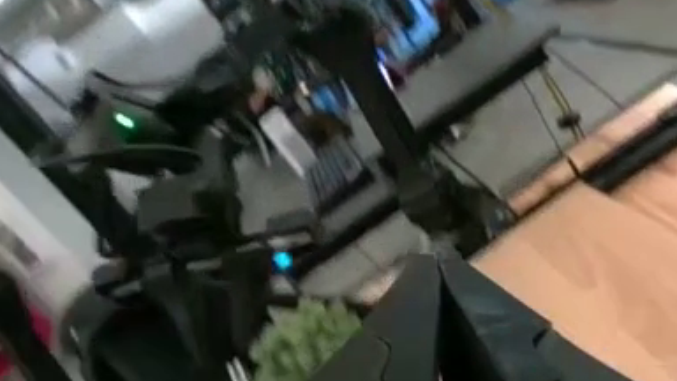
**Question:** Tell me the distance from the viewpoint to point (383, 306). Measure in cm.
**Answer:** 8.1 cm

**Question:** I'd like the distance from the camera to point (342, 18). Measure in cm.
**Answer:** 70.6 cm

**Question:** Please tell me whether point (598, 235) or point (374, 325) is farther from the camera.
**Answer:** point (598, 235)

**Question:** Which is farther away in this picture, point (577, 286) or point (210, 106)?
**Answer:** point (210, 106)

